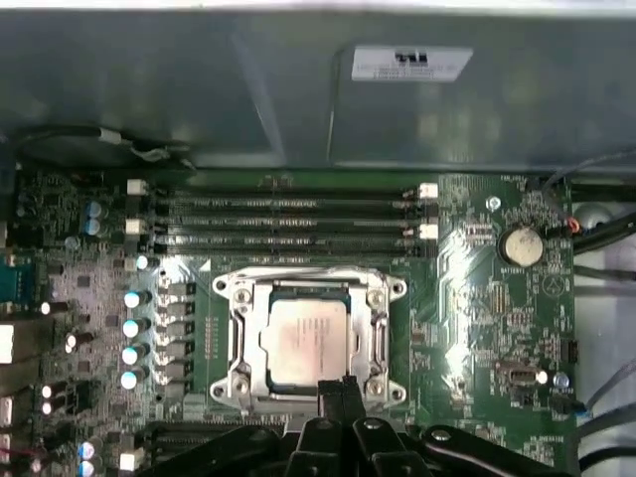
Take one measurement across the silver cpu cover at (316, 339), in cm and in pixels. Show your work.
Physical span ≈ 8.2 cm
Edge pixels: (229, 339), (388, 339)
Span in pixels = 388 − 229 = 159 px
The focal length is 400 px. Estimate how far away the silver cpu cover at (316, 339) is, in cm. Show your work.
Distance = focal length × physical span ÷ span in pixels = 400 × 8.2 ÷ 159 = 20.6 cm
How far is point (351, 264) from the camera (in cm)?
20.9
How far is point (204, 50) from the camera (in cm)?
10.3
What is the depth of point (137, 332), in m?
0.201
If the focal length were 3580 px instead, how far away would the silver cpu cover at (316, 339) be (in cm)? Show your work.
Distance = focal length × physical span ÷ span in pixels = 3580 × 8.2 ÷ 159 = 184.6 cm
